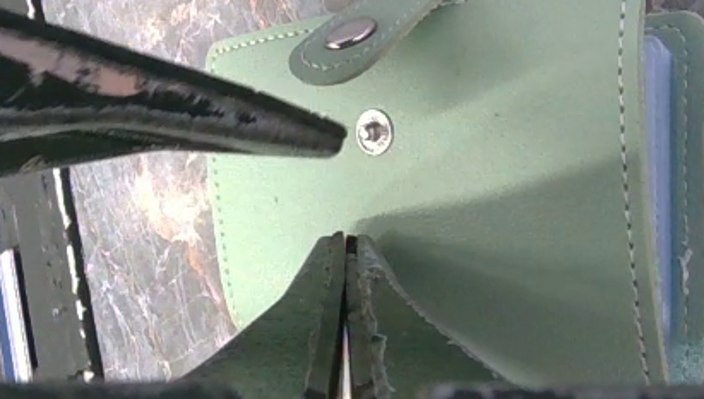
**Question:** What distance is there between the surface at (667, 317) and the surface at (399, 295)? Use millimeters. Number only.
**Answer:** 50

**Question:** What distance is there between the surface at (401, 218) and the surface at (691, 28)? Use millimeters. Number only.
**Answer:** 62

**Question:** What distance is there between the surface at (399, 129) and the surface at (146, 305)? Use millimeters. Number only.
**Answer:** 138

